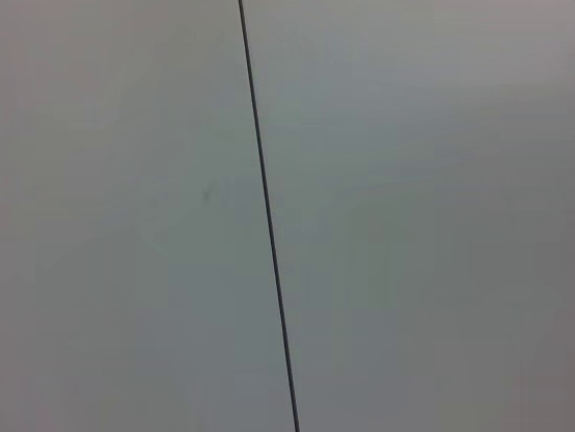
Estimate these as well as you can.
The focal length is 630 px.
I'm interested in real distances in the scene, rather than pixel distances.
Query: Tell me how far it is between the spot at (524, 227) and the spot at (160, 92). Round it. Answer in a sentence.
Result: The estimated distance from the spot at (160, 92) to the spot at (524, 227) is 14 inches.
Query: How far are the spot at (471, 233) and the spot at (127, 370) from each other? Round it. Answer in a sentence.
Result: Going straight from the spot at (471, 233) to the spot at (127, 370) covers 13 inches.
Query: If you measured from the camera, how much farther would the spot at (160, 92) be than the spot at (127, 370)? Round it. Answer in a sentence.
Result: The difference in camera distance, the spot at (160, 92) minus the spot at (127, 370), is 4 inches.
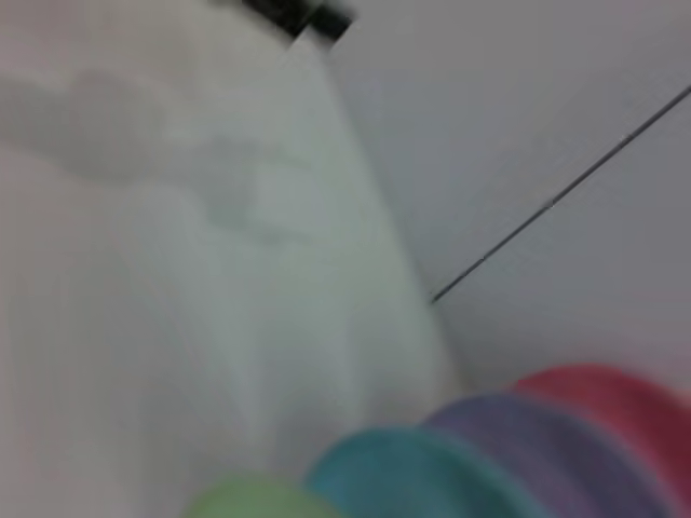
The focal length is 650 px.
Query: Tell me how far it is between the spot at (481, 261) and the spot at (280, 352). Round it. Answer in a sentence.
Result: The estimated distance from the spot at (280, 352) to the spot at (481, 261) is 7 inches.
Query: How far are the spot at (298, 189) and the spot at (456, 117) from each other? Round it. Answer in a sentence.
Result: Going straight from the spot at (298, 189) to the spot at (456, 117) covers 6 inches.
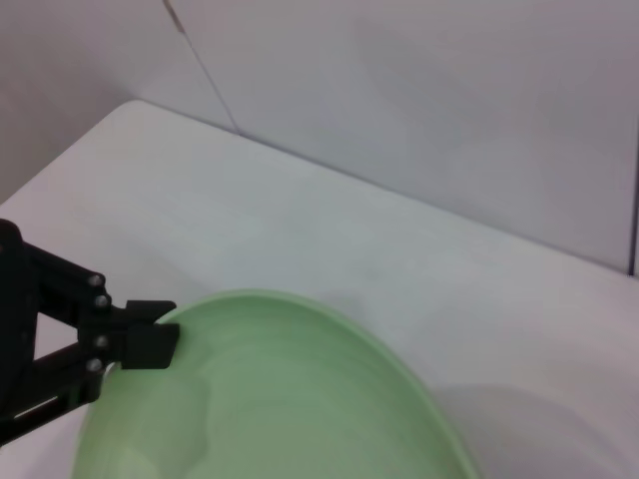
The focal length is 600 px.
Query: Tell me how far it is between the spot at (567, 319) and the spot at (512, 225). Round it. Answer in a sentence.
Result: The estimated distance from the spot at (512, 225) to the spot at (567, 319) is 3 inches.
Query: How far are the spot at (508, 36) and the spot at (509, 296) from each other? Round it. Answer in a sentence.
Result: Going straight from the spot at (508, 36) to the spot at (509, 296) covers 7 inches.
